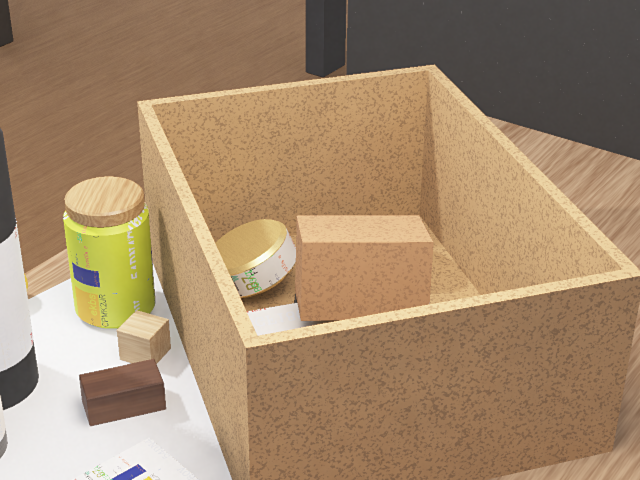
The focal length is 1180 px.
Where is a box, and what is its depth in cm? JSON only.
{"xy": [361, 265], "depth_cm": 95.7}
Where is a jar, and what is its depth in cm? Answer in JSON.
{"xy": [109, 250], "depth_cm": 103.4}
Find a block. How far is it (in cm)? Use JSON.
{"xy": [143, 338], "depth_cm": 101.9}
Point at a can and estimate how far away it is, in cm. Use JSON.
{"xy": [257, 255], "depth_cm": 108.8}
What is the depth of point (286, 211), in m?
1.20
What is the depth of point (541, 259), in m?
0.99
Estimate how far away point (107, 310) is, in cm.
106.7
